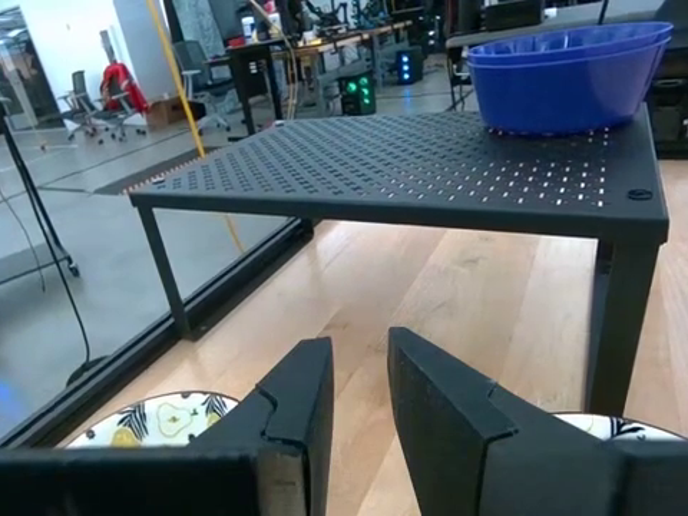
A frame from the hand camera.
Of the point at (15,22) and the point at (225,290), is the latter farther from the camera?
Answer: No
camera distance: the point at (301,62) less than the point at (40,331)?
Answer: No
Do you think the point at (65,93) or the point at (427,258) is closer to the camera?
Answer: The closer one is the point at (427,258).
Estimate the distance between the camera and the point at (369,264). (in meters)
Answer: Around 0.47 meters.
